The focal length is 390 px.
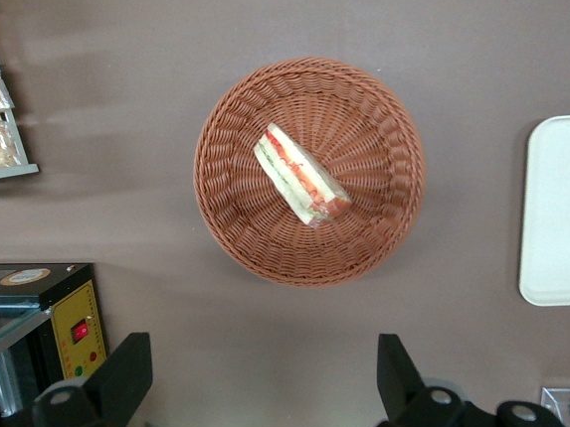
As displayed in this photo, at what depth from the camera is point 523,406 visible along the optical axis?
0.09 m

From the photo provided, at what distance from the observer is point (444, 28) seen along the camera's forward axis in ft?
1.57

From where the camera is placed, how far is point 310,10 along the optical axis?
19.34 inches

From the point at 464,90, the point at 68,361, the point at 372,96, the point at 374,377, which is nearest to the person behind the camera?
the point at 372,96

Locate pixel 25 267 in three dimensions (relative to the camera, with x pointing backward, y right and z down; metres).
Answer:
(-0.602, -0.400, 0.084)

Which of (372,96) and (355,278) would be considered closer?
(372,96)

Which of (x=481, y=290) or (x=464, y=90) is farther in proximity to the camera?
(x=481, y=290)

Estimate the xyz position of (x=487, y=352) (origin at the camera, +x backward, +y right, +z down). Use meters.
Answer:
(-0.574, 0.309, 0.212)

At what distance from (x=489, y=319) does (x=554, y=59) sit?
36.4 cm

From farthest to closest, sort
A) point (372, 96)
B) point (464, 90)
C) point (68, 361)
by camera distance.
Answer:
point (68, 361) → point (464, 90) → point (372, 96)

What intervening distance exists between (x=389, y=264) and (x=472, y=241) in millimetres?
120

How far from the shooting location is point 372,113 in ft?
1.60

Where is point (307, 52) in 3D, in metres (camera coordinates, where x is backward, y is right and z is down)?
(-0.503, 0.030, -0.211)

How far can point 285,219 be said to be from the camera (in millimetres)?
548

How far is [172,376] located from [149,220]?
0.27 metres

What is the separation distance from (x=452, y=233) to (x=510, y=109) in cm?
18.0

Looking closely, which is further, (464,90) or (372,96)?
(464,90)

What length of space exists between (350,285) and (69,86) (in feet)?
1.62

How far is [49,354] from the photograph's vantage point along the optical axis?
513 millimetres

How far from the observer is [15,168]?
54.3cm

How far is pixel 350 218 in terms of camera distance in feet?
1.76

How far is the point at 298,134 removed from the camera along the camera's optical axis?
0.51 meters

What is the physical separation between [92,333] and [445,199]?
0.56 meters
